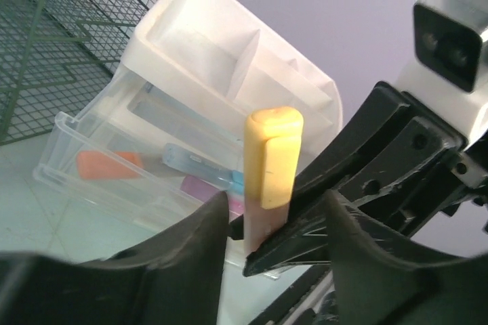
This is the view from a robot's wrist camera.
Query: Should someone push the blue highlighter at pixel (180, 159) leftward, as the camera sees it, to bring it within the gripper's reach?
[A] yes [B] no
Result: B
Query: After an up-down flip of the picture, where would the blue highlighter at pixel (180, 159) sit relative to the yellow highlighter at pixel (274, 125): left or right?
[A] right [B] left
Result: B
Query: Measuring in pixels up from the bottom edge of the photo, is the yellow highlighter at pixel (274, 125) at a greater height than the pink highlighter at pixel (200, 189)?
[A] no [B] yes
Result: B
Query: If the pink highlighter at pixel (200, 189) were spun around to face directly away from the yellow highlighter at pixel (274, 125), which side of the picture would it be facing, left or right?
[A] left [B] right
Result: A
